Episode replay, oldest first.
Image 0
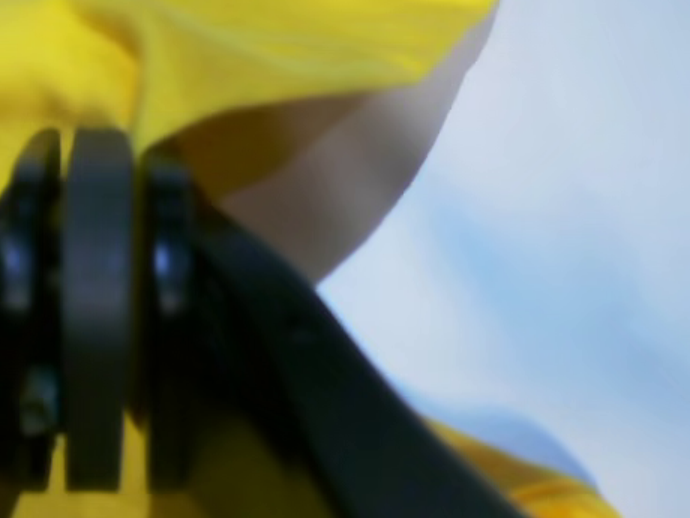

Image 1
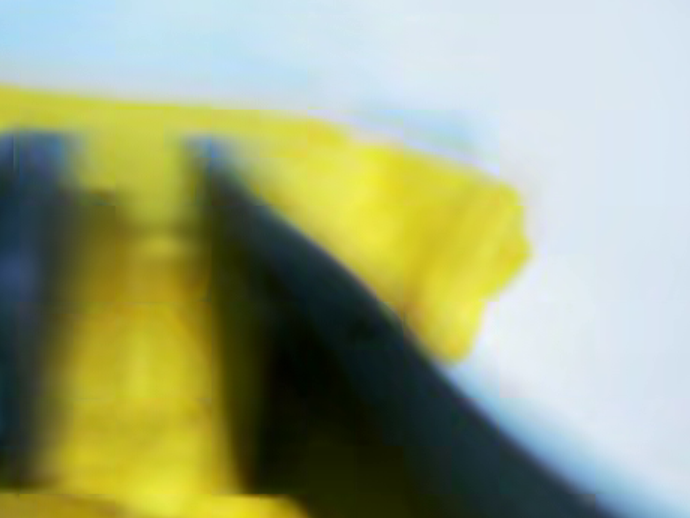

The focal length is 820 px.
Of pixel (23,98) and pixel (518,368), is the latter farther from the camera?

yep

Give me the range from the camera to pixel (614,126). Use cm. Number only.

19.6

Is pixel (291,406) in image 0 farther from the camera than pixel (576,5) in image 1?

nope

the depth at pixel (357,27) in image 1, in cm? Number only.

18.4

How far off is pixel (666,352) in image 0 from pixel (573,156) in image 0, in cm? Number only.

4.1

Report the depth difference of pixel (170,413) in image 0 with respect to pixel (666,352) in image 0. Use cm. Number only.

-7.9

